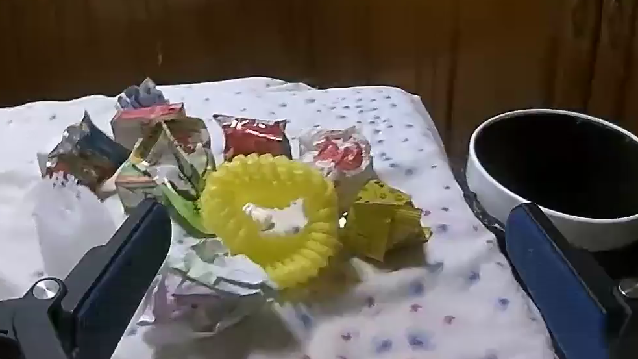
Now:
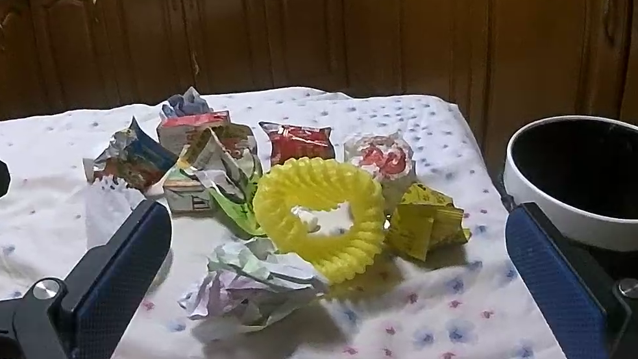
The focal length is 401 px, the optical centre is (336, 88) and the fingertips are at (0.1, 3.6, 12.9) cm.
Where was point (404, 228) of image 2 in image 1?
[360, 228]
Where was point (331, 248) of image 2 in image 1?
[284, 249]
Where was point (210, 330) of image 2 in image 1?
[161, 336]
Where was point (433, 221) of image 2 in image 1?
[390, 220]
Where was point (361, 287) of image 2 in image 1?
[316, 290]
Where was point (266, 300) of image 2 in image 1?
[214, 306]
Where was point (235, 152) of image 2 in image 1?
[187, 147]
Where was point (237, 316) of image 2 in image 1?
[187, 321]
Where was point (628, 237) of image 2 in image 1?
[602, 237]
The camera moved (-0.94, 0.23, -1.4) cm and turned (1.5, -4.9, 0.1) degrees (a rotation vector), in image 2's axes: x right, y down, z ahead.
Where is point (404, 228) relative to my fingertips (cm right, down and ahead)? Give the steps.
In image 1: (360, 228)
Lens distortion: too large to triangulate
Depth by eye ≈ 26.4 cm
Right of the camera ≈ 4.7 cm
Down from the camera ≈ 9.7 cm
From the fingertips = (right, down, depth) - fingertips = (4.7, 9.7, 26.4) - (0.1, 3.6, 12.9) = (4.6, 6.1, 13.5) cm
Between the fingers? no
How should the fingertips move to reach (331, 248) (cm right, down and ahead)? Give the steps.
In image 1: (284, 249)
Lens distortion: too large to triangulate
Depth by eye ≈ 24.0 cm
Right of the camera ≈ -0.3 cm
Down from the camera ≈ 10.2 cm
From the fingertips = (right, down, depth) - fingertips = (-0.3, 10.2, 24.0) - (0.1, 3.6, 12.9) = (-0.4, 6.6, 11.1) cm
Between the fingers? no
